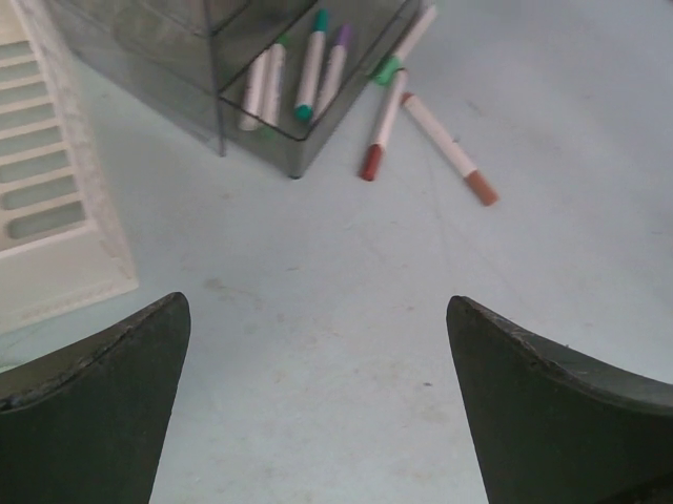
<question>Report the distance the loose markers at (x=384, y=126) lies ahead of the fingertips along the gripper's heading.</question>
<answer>I'd say 242 millimetres.</answer>
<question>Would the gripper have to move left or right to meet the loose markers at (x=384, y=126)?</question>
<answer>Right, judging by the image.</answer>
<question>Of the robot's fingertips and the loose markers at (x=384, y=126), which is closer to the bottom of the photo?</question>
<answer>The robot's fingertips are nearer the bottom of the photo than the loose markers at (x=384, y=126).</answer>
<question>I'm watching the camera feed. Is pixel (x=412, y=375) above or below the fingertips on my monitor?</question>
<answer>Pixel (x=412, y=375) appears below the fingertips in the picture.</answer>
